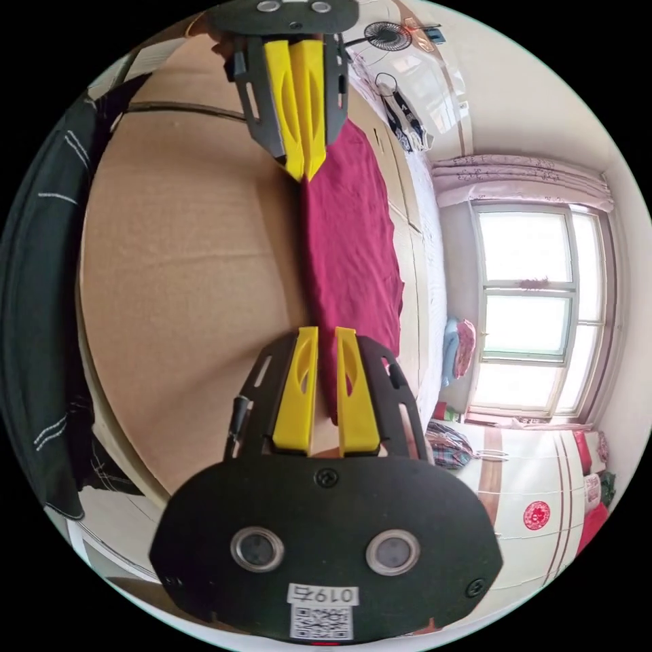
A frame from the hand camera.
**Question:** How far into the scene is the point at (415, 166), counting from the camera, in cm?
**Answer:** The point at (415, 166) sits about 137.5 cm away.

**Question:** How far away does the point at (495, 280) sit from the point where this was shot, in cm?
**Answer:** That's 259.9 cm.

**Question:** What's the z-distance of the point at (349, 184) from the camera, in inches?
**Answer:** It's roughly 13.7 in from the lens.

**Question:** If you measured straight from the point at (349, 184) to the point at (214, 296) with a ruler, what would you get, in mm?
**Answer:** Estimated: 370 mm.

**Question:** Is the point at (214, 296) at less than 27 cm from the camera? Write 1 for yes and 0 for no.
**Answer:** 1

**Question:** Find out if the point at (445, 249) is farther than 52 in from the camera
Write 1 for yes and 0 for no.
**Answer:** 1

